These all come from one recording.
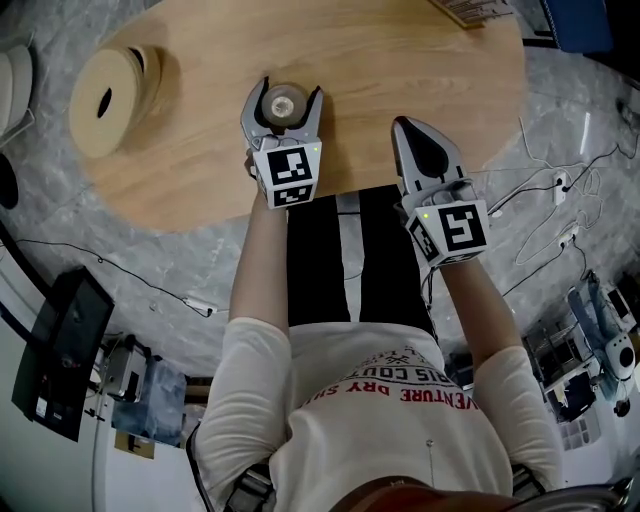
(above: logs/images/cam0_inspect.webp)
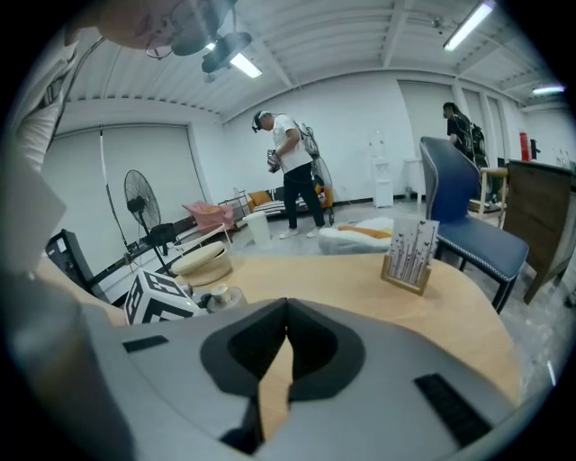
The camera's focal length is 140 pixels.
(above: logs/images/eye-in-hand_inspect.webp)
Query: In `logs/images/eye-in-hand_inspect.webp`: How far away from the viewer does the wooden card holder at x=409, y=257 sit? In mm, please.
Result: 228 millimetres
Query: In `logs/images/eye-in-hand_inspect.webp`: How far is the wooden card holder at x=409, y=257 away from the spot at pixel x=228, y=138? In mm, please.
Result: 4248 millimetres
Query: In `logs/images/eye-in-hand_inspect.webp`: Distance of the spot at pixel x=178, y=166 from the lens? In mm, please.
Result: 2110 millimetres
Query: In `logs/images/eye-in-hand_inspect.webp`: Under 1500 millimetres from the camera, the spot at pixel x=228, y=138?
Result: no
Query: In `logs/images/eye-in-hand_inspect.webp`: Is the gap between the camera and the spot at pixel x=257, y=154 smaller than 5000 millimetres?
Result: yes
